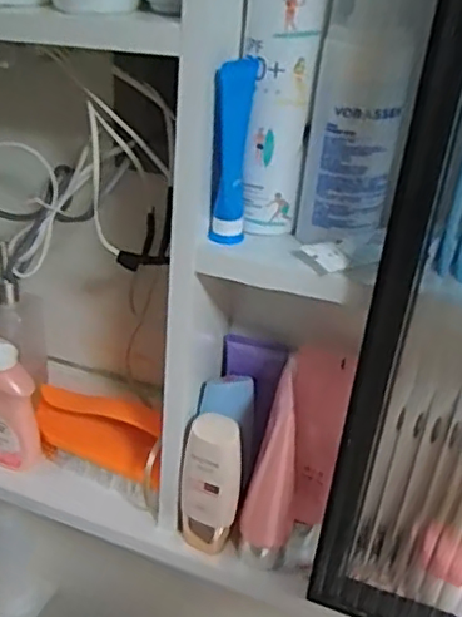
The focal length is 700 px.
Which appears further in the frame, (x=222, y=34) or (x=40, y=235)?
(x=40, y=235)

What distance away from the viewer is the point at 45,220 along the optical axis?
49.5 centimetres

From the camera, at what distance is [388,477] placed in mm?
508

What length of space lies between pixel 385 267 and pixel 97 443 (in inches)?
11.53

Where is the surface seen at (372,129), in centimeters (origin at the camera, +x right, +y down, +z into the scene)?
(7.2, -9.1, 39.2)

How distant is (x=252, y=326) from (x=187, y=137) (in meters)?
0.170

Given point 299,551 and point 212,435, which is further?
point 299,551

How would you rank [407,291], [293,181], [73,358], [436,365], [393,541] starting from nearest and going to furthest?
[407,291] → [293,181] → [436,365] → [393,541] → [73,358]

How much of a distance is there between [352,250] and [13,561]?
0.490 m

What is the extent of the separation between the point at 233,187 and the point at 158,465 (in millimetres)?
204

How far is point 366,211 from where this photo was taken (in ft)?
1.339

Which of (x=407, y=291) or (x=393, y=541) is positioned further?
(x=393, y=541)

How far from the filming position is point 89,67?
0.471m

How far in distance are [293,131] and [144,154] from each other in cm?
10.8

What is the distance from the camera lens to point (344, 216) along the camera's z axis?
0.409 meters

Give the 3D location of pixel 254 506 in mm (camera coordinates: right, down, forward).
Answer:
(16, 133, 463)

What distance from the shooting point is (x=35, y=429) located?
54.8 centimetres

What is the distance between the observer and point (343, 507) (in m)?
0.426

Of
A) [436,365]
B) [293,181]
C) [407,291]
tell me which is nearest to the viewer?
[407,291]

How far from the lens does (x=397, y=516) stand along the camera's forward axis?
1.678 ft

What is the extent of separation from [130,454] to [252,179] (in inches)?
9.39

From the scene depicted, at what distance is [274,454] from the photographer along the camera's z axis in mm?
446

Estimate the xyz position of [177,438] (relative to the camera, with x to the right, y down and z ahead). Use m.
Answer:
(-0.037, 0.089, 0.472)
